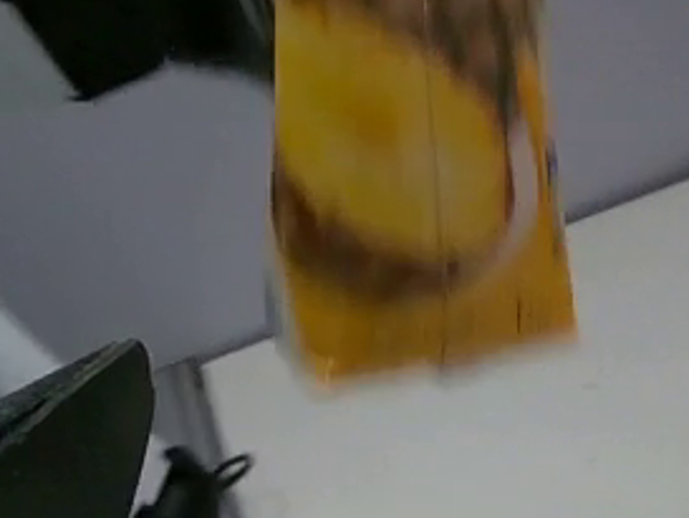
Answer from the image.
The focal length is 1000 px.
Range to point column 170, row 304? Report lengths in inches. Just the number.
37.6
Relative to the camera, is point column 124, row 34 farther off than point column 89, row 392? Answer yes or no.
yes
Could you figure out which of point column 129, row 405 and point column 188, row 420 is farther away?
point column 188, row 420
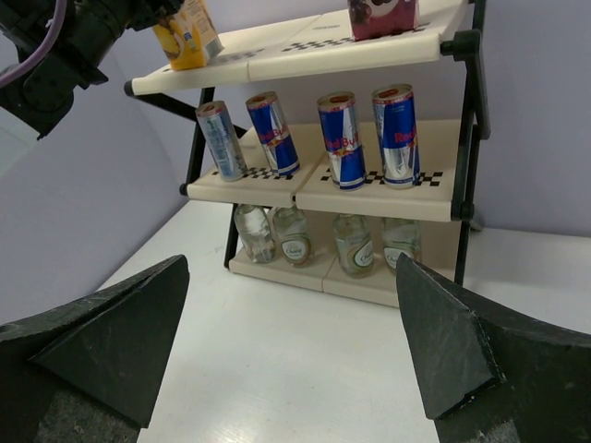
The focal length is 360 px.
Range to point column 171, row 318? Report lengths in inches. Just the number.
5.2
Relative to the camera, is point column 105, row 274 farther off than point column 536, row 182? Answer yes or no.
yes
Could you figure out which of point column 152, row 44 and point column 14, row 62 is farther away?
point column 152, row 44
